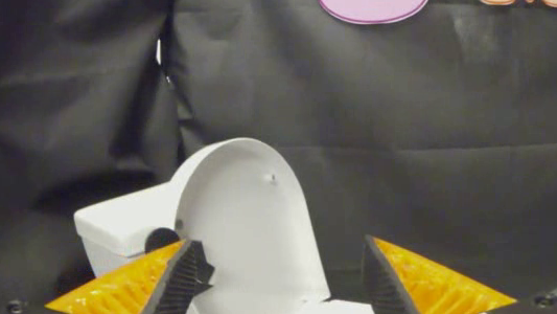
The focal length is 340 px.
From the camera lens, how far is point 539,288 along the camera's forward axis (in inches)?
29.51

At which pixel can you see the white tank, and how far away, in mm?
[122, 226], 358 mm

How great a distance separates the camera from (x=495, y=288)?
777 mm

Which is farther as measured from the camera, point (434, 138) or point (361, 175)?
point (361, 175)

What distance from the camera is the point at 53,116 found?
0.46 metres

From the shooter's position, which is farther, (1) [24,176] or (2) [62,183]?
(2) [62,183]

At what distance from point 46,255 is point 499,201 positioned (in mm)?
936

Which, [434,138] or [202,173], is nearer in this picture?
[202,173]

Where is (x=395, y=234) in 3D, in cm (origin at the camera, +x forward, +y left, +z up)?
(79.8, -28.6, -22.8)

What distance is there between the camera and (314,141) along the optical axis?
2.591 feet

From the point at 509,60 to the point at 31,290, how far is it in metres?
1.04

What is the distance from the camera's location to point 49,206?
0.45 meters

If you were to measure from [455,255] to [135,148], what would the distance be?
0.82 metres

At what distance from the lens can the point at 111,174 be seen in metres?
0.56

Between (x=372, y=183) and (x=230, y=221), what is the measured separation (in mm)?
403

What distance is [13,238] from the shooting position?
38.2 cm

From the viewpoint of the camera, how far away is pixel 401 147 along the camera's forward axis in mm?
737

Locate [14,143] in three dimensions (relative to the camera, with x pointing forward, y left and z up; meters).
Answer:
(0.397, 0.391, 0.006)
